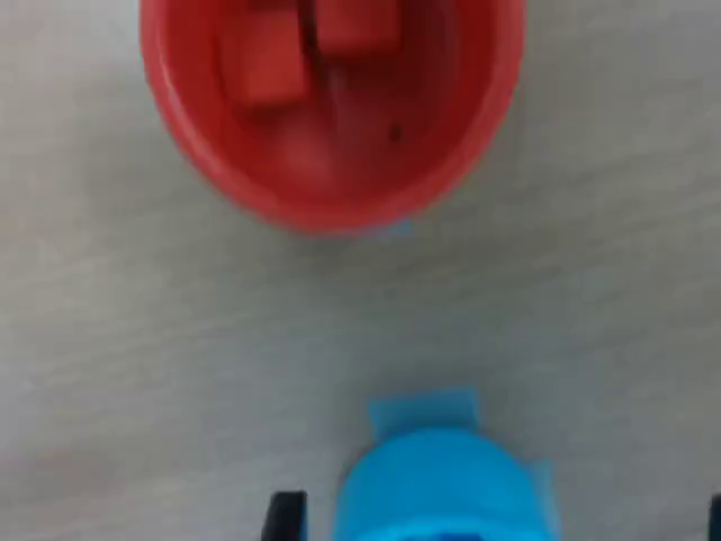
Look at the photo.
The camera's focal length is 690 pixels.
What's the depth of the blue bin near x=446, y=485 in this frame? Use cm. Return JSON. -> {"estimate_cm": 22.6}
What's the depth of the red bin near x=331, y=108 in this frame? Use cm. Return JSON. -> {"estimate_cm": 24.3}
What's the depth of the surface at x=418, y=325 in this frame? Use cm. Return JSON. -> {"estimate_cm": 26.9}
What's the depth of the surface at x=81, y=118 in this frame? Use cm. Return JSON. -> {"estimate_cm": 25.5}
